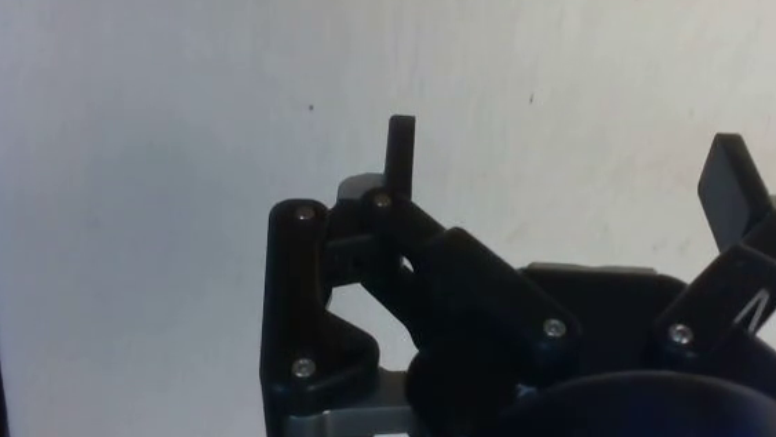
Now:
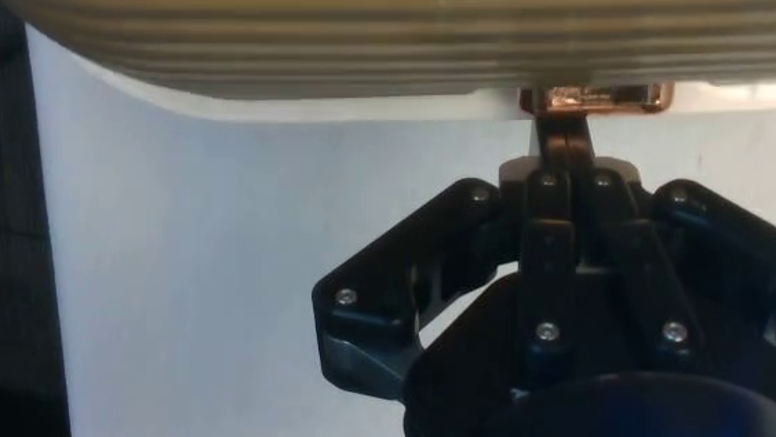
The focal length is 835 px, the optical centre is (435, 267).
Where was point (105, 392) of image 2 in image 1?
[23, 228]
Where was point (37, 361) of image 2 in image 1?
out of view
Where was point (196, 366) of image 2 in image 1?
[120, 201]
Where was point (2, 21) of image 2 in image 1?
out of view
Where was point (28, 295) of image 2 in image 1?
out of view
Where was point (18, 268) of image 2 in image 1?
out of view
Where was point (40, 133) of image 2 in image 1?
out of view
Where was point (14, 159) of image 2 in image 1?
out of view
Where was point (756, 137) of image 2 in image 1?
out of view
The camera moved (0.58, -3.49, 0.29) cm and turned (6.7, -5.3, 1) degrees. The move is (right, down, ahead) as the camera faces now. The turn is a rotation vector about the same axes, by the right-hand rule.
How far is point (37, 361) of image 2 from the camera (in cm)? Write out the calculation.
Same point in image 1: out of view, so can't triangulate
Depth ≈ 147.7 cm
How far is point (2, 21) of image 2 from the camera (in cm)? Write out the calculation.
Same point in image 1: out of view, so can't triangulate
Depth ≈ 122.7 cm
